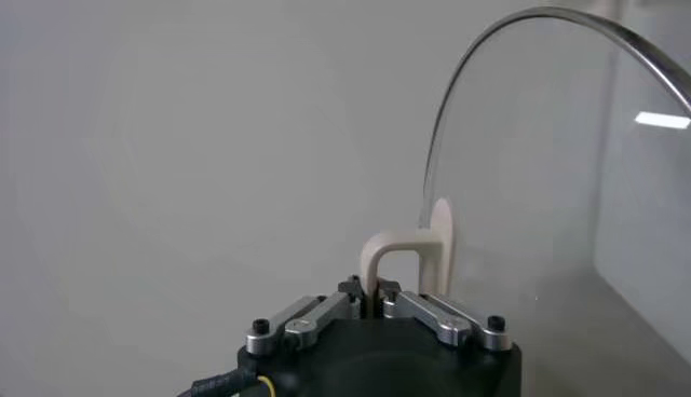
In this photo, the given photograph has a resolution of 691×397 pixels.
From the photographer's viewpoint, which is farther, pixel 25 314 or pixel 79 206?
pixel 25 314

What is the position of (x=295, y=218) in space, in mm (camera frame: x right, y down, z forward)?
(-94, 26, 664)

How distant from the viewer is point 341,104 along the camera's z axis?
58.1 centimetres

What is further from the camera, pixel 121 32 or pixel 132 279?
pixel 132 279

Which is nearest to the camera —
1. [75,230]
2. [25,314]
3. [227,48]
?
[227,48]

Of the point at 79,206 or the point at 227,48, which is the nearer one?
the point at 227,48

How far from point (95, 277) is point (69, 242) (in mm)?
91

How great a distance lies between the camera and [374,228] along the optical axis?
0.651 meters

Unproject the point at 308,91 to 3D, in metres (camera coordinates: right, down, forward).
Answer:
(-0.061, -0.184, 0.580)

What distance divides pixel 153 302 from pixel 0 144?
16.14 inches

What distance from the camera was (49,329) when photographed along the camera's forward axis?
2.707 feet

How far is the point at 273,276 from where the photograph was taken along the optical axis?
0.713m

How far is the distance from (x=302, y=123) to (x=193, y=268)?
0.374 metres

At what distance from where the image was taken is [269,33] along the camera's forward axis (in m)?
0.554

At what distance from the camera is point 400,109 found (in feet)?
1.877

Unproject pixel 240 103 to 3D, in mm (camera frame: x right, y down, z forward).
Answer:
(-177, -170, 597)

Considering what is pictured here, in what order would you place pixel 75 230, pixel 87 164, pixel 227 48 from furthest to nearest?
pixel 75 230 > pixel 87 164 > pixel 227 48

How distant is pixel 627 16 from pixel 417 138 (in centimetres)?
31.2

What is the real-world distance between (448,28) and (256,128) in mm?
343

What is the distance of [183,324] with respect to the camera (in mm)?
774

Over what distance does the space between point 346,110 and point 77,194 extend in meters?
0.552

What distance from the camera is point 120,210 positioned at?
69.5 centimetres

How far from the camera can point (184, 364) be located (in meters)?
0.818
